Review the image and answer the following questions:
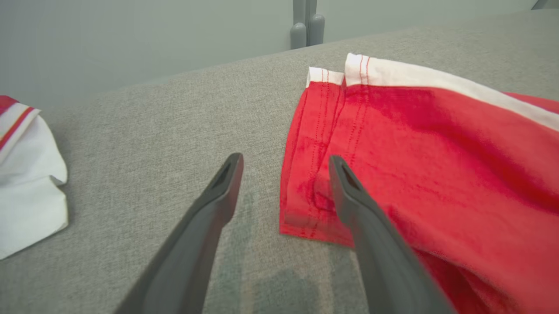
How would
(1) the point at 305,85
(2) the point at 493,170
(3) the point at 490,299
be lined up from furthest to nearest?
(1) the point at 305,85 > (2) the point at 493,170 > (3) the point at 490,299

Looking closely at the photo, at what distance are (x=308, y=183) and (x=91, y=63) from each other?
1.732 ft

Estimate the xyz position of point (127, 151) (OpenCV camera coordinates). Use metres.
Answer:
(-0.113, 0.001, 0.157)

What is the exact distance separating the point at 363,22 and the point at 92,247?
2.299 feet

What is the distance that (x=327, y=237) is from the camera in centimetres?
11.3

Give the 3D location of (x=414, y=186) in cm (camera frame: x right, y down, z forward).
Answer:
(7.9, 2.2, 12.3)

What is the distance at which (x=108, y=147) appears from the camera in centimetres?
16.1

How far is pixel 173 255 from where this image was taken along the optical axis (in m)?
0.058

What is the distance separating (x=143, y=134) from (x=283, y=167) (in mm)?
116

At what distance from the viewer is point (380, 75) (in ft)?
0.508

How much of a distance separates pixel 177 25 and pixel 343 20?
0.403 metres

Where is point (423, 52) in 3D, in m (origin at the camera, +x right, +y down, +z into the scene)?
(0.147, -0.099, 0.211)

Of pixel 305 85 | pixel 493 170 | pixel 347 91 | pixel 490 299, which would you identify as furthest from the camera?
pixel 305 85

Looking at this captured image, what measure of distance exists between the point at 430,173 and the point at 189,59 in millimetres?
511

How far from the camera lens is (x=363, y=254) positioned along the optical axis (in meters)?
0.068

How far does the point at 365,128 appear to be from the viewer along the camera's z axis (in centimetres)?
15.0

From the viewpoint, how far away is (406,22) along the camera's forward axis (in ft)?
2.021

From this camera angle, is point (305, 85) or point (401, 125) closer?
point (401, 125)

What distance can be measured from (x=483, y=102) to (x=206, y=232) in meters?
0.178

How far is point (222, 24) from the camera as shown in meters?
0.447

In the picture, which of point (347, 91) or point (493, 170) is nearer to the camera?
point (493, 170)

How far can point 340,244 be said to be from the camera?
0.113m

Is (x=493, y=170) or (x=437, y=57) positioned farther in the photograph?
(x=437, y=57)
